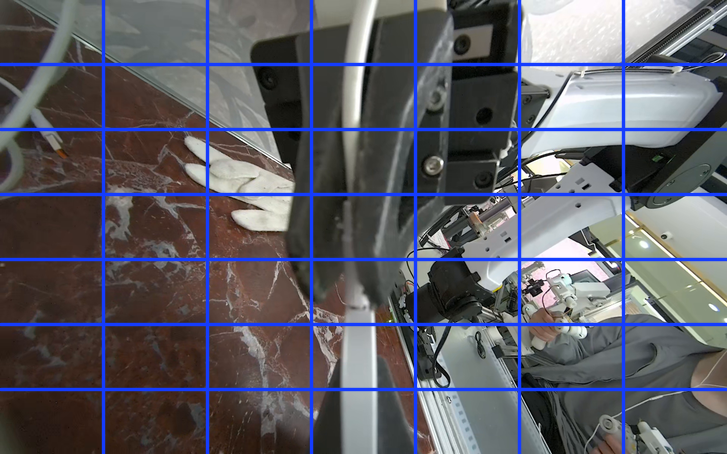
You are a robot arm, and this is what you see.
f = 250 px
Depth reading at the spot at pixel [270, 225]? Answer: About 0.321 metres.
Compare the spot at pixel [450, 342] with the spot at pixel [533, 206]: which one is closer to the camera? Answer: The spot at pixel [533, 206].
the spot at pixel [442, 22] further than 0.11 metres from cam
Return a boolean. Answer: False
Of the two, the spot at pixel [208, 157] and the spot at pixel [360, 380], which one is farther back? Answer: The spot at pixel [208, 157].
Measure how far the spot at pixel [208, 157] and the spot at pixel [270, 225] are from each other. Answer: About 0.104 metres.
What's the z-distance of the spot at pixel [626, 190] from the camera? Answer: About 0.285 metres.
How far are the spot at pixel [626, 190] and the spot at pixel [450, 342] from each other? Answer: About 0.401 metres.
